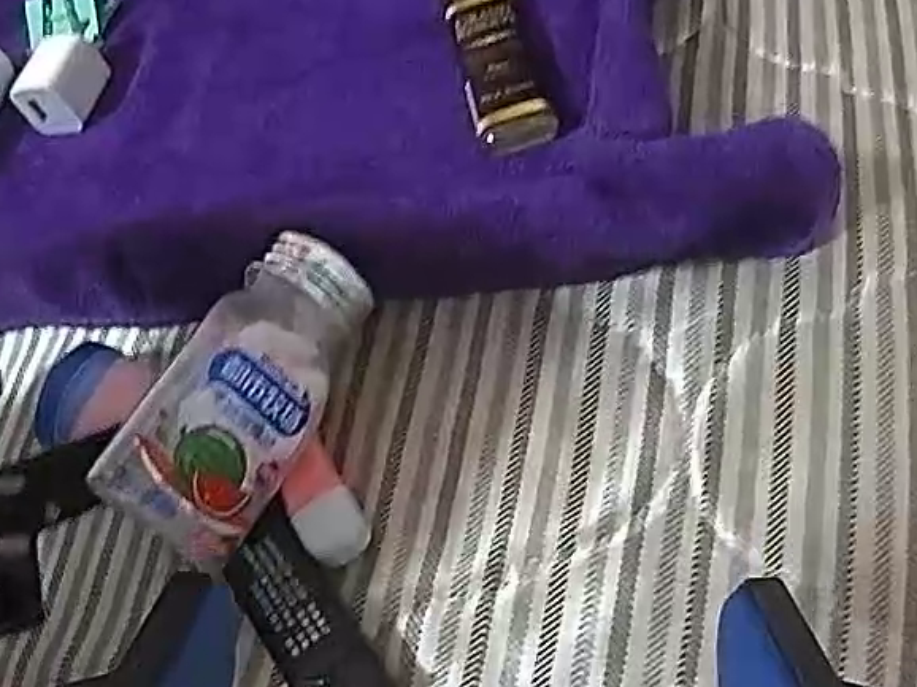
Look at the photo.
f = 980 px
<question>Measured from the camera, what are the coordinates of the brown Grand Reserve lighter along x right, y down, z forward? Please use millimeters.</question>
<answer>(8, -73, 278)</answer>
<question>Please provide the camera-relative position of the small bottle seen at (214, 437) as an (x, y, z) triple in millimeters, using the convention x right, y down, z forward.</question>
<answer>(-60, 21, 217)</answer>
